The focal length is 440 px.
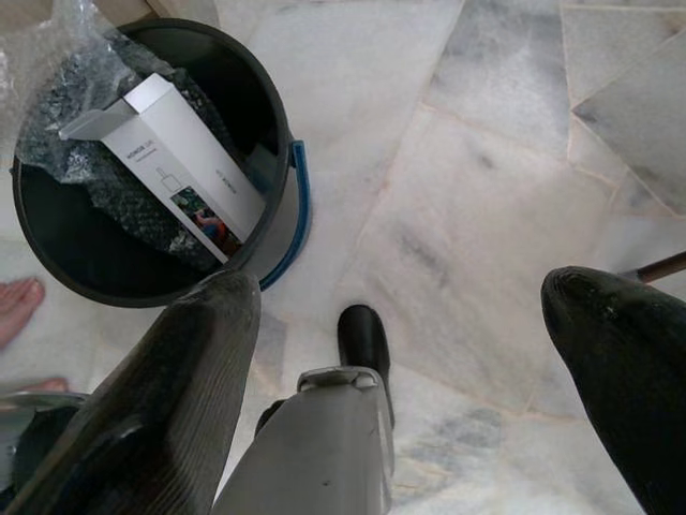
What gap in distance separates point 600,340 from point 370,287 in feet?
1.857

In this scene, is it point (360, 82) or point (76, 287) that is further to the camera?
point (360, 82)

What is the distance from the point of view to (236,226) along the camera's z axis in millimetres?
575

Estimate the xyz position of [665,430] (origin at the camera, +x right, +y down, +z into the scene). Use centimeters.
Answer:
(4.9, 2.5, 6.4)

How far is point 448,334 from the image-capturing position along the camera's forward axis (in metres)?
0.619

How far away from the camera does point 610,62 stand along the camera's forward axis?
630 millimetres

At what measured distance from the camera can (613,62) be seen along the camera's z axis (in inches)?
24.78

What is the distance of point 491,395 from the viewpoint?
1.973 feet

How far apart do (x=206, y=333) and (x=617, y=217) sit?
684 millimetres

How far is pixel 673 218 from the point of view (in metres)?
0.596

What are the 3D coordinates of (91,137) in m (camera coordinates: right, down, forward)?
(-0.272, -0.134, 0.471)

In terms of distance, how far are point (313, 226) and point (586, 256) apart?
1.305 ft

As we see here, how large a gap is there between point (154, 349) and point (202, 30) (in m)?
0.438

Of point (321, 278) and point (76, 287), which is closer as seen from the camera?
point (76, 287)

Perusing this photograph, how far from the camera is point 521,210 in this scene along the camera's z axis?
2.051ft

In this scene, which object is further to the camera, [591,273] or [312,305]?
[312,305]

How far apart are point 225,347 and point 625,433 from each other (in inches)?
2.76

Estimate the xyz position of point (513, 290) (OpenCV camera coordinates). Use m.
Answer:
(0.249, 0.043, 0.613)

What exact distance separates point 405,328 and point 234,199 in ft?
0.990

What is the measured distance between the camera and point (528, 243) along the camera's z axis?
61.9 cm

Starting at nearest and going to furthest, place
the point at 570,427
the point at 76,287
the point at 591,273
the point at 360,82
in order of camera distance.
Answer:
the point at 591,273 → the point at 76,287 → the point at 570,427 → the point at 360,82

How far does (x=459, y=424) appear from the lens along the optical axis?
604mm

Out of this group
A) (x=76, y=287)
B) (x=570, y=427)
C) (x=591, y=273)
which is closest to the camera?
(x=591, y=273)
